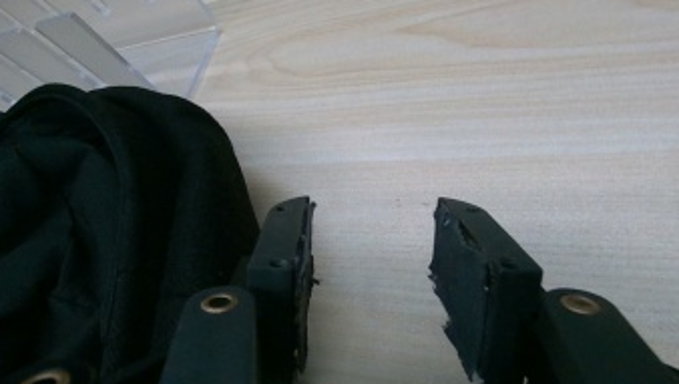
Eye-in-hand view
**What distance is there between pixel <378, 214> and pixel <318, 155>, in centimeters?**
About 4.1 centimeters apart.

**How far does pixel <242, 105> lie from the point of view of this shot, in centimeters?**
21.8 centimeters or so.

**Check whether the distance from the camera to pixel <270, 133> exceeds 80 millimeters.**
yes

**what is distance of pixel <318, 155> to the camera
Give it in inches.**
Looks like 7.2 inches.

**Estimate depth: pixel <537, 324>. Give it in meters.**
It's about 0.069 meters away.

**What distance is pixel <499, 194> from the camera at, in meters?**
Depth: 0.145 meters.

